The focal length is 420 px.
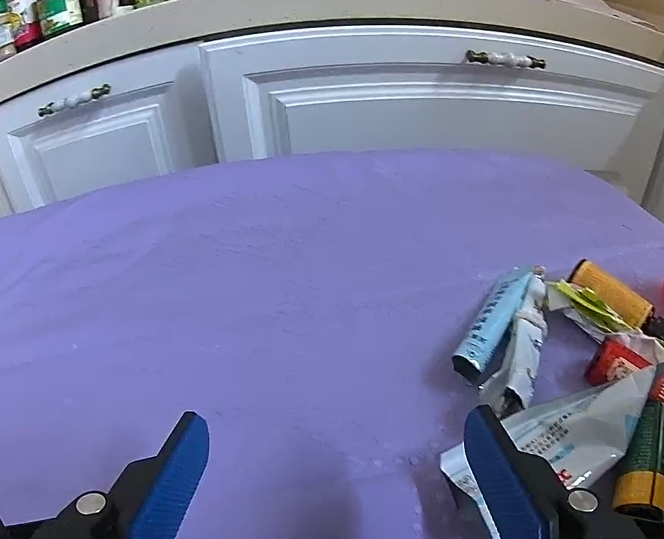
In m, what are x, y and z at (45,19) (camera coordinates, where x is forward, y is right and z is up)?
(0.434, -0.425, 0.390)

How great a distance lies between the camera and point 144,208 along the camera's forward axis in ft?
1.033

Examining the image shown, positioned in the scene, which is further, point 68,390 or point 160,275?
point 160,275

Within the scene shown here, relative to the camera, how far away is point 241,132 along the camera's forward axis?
1.708ft

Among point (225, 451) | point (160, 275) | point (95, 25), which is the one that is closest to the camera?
point (225, 451)

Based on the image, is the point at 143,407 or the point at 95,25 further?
the point at 95,25

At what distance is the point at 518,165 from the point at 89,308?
14.42 inches

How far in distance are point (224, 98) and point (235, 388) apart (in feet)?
1.383

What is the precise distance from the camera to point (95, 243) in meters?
0.281

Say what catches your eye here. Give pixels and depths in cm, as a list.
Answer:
- crumpled white-blue pouch [582,432]: 12.7 cm
- green-yellow tube [647,460]: 11.3 cm

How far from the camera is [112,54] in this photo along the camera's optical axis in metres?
0.453

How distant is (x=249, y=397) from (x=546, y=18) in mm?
637

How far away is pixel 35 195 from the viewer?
0.552 metres

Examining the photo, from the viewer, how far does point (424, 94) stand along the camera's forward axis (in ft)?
1.705

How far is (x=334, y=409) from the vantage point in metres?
0.169

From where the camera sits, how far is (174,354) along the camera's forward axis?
196 millimetres

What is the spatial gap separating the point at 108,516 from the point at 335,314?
0.524ft

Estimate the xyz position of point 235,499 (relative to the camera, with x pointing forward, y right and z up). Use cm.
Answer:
(13.7, -3.7, -8.6)
